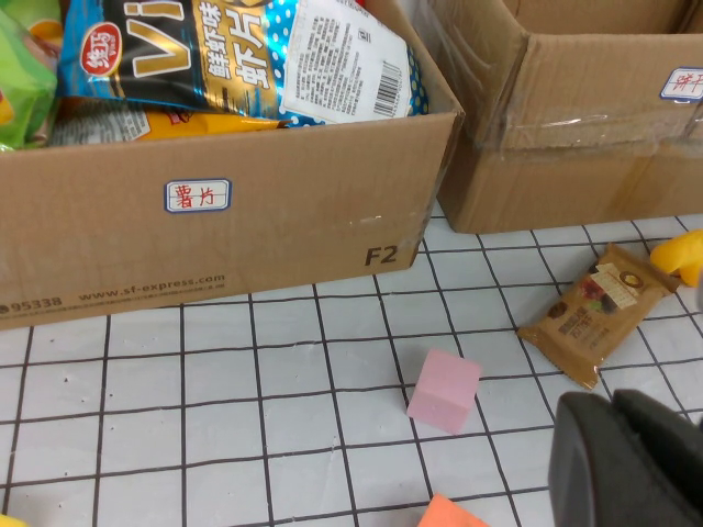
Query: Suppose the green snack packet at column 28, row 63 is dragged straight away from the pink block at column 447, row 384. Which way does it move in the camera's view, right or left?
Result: Left
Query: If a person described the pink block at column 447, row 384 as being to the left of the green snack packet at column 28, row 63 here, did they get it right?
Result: No
